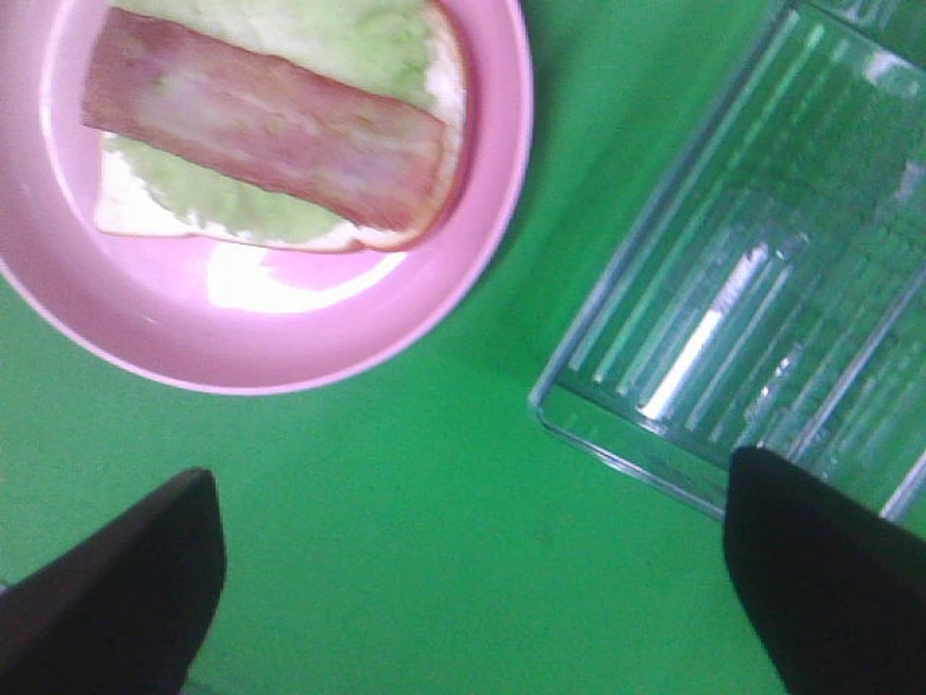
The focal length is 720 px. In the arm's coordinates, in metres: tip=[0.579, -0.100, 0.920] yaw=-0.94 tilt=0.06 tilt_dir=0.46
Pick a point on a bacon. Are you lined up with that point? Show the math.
Bacon: pixel (278, 126)
Going straight down, the gripper lands at: (450, 280)
Gap right in the picture ≈ -0.060 m
Gap up in the picture ≈ 0.054 m
Picture right, in the arm's axes = (cos(yaw), sin(yaw)) = (cos(-0.94), sin(-0.94)) = (0.590, -0.808)
Picture up, in the arm's axes = (-sin(yaw), cos(yaw)) = (0.808, 0.590)
Move = gap right × picture right + gap up × picture up = -0.060 × (0.590, -0.808) + 0.054 × (0.808, 0.590) = (0.008, 0.080) m
New position = tip + move = (0.579, -0.100) + (0.008, 0.080) = (0.587, -0.020) m
Distance to move = √(0.008² + 0.080²) = 0.080 m
Lined up (within 0.02 m)? 0.080 ≥ 0.02, so no
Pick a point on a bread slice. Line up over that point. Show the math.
Bread slice: pixel (130, 209)
Going straight down, the gripper lands at: (450, 280)
Gap right in the picture ≈ -0.117 m
Gap up in the picture ≈ 0.023 m
Picture right, in the arm's axes = (cos(yaw), sin(yaw)) = (cos(-0.94), sin(-0.94)) = (0.590, -0.808)
Picture up, in the arm's axes = (-sin(yaw), cos(yaw)) = (0.808, 0.590)
Move = gap right × picture right + gap up × picture up = -0.117 × (0.590, -0.808) + 0.023 × (0.808, 0.590) = (-0.050, 0.108) m
New position = tip + move = (0.579, -0.100) + (-0.050, 0.108) = (0.529, 0.008) m
Distance to move = √((-0.050)² + 0.108²) = 0.119 m
Lined up before moving (within 0.02 m)? 0.119 ≥ 0.02, so no
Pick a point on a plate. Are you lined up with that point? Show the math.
Plate: pixel (200, 314)
Going straight down, the gripper lands at: (450, 280)
Gap right in the picture ≈ -0.099 m
Gap up in the picture ≈ -0.020 m
Picture right, in the arm's axes = (cos(yaw), sin(yaw)) = (cos(-0.94), sin(-0.94)) = (0.590, -0.808)
Picture up, in the arm's axes = (-sin(yaw), cos(yaw)) = (0.808, 0.590)
Move = gap right × picture right + gap up × picture up = -0.099 × (0.590, -0.808) + (-0.020) × (0.808, 0.590) = (-0.075, 0.068) m
New position = tip + move = (0.579, -0.100) + (-0.075, 0.068) = (0.504, -0.032) m
Distance to move = √((-0.075)² + 0.068²) = 0.101 m
Lined up (within 0.02 m)? 0.101 ≥ 0.02, so no
